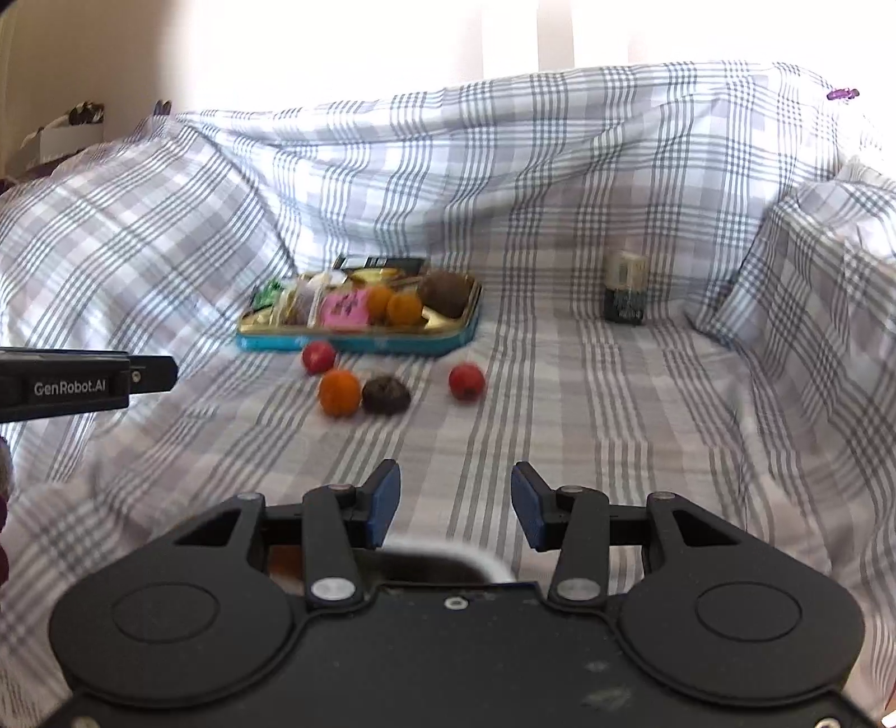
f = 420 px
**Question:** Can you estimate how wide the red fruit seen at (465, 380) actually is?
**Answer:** approximately 3.2 cm

